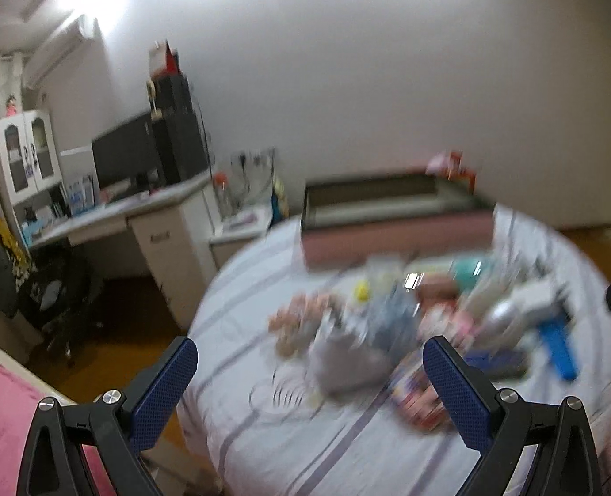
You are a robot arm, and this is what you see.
**Question:** What's the distance to the spot at x=317, y=343 from the camera position?
**Answer:** About 18cm.

**Question:** Estimate how far from the lens the spot at x=128, y=267 is.
**Answer:** About 195cm.

**Question:** Report the depth value at the spot at x=181, y=270.
**Answer:** About 119cm.

